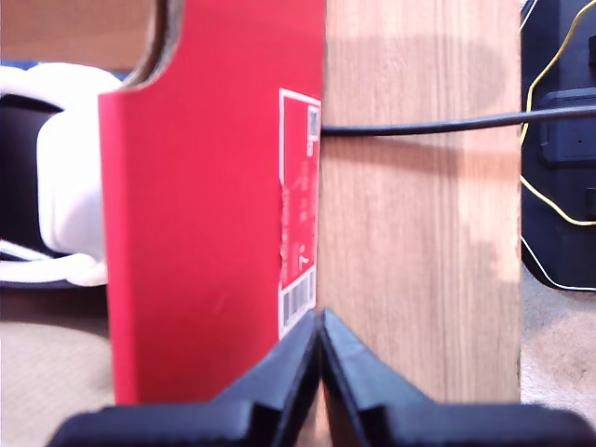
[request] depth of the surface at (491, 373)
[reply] 170 mm
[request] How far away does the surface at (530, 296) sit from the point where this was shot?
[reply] 966 mm
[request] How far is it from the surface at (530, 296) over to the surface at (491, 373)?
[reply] 909 mm
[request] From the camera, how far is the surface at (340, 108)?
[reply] 177 mm
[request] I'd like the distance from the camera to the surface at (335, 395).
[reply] 101 mm
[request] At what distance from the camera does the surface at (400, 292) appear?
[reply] 179 mm
